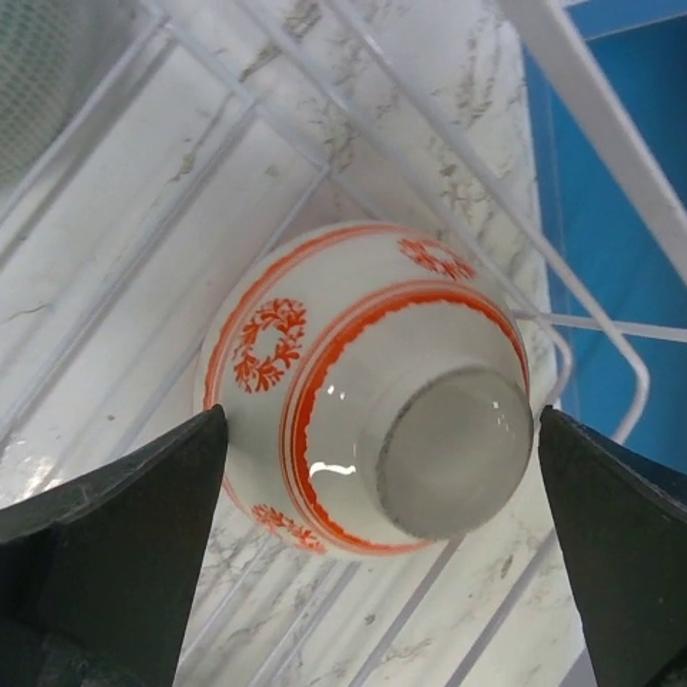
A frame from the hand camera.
The lateral move that lines the hand up with the dish rack at pixel (x=96, y=272) is 87 millimeters left.
The gripper's remaining advance to be level with the dish rack at pixel (x=96, y=272) is 47 millimeters.
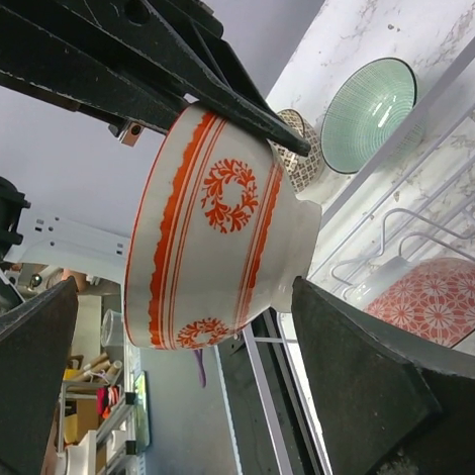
The lateral move that lines the hand up with the green bowl at pixel (x=369, y=106) is 194 millimeters right.
The gripper's remaining advance to be level with the green bowl at pixel (x=369, y=106) is 288 millimeters.
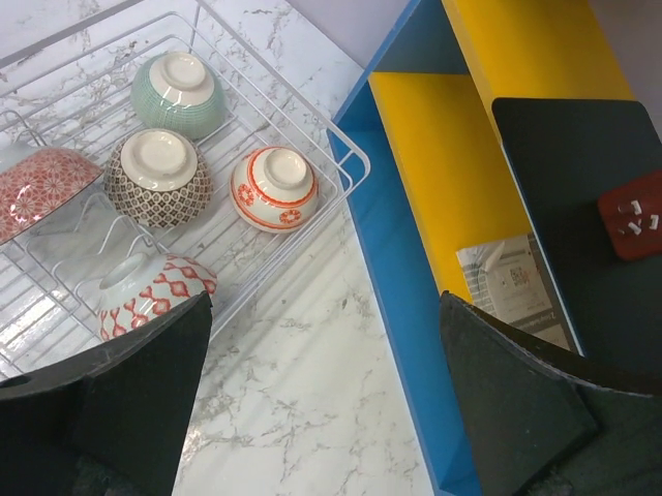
The lateral move that lines the hand up with the green bowl at pixel (x=193, y=121) is 155 millimeters left.
The gripper's remaining advance to be level with the green bowl at pixel (x=193, y=121) is 342 millimeters.
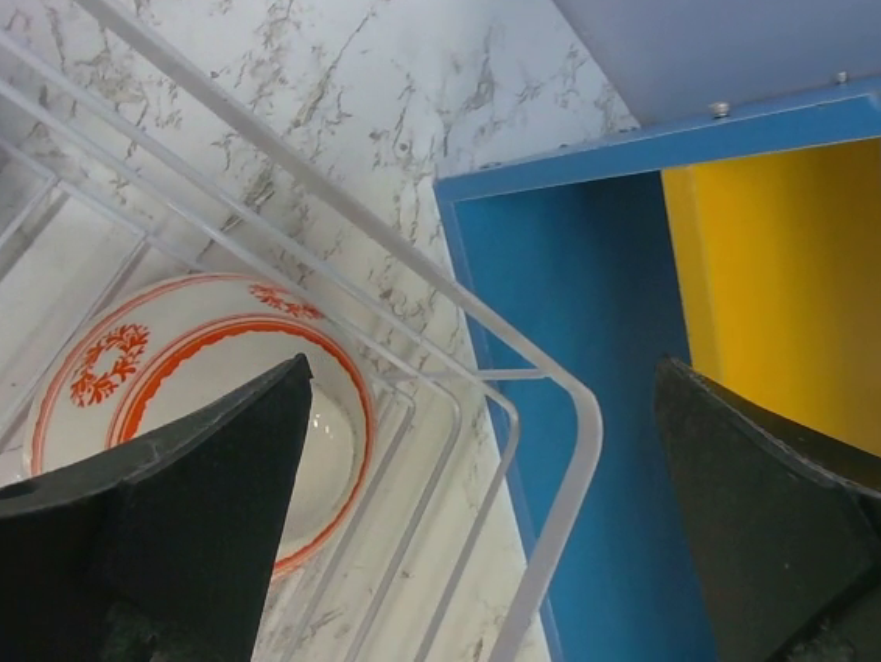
The lateral move that lines the hand up with the dish rack at pixel (x=105, y=211) is 134 millimeters left.
The gripper's remaining advance to be level with the orange-and-white patterned bowl at pixel (x=195, y=335) is 25 millimeters.
